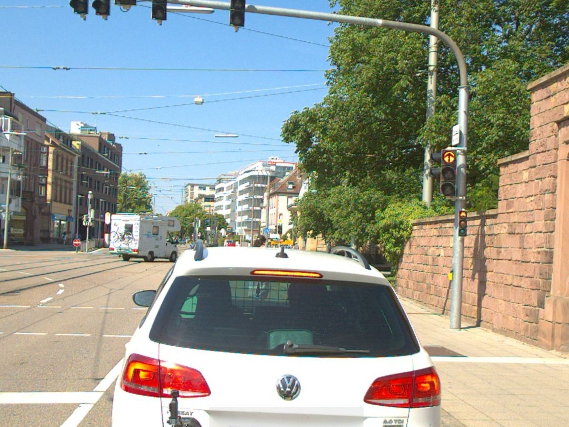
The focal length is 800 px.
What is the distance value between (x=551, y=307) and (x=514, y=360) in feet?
5.82

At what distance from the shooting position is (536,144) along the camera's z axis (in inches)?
502

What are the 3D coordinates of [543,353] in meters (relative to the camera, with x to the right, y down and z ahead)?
(3.62, 1.86, 11.23)

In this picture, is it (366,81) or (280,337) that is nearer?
(280,337)

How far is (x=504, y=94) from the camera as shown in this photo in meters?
20.1

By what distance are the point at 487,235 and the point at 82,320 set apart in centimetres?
769

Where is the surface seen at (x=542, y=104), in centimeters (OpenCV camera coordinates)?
(403, -162, 1266)

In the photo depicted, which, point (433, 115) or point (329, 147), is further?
point (329, 147)

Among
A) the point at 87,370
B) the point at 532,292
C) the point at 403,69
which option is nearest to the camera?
the point at 87,370

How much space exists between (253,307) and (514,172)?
11007 millimetres

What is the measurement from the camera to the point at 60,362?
30.6ft

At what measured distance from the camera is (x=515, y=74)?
24.9 m

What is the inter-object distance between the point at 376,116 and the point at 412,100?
249 cm

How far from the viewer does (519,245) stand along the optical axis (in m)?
13.4

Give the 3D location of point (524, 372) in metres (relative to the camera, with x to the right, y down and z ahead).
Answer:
(2.84, 1.79, 9.49)

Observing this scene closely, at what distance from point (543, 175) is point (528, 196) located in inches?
28.2

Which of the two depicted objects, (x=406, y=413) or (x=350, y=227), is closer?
(x=406, y=413)

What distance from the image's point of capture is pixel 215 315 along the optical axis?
12.0 ft

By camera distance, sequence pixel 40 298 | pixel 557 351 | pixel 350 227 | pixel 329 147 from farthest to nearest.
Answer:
pixel 350 227
pixel 329 147
pixel 40 298
pixel 557 351

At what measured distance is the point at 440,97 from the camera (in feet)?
87.0

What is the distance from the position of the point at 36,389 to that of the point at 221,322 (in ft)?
15.5

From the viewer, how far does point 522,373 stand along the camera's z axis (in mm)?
9207

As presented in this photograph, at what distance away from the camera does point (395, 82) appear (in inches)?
989
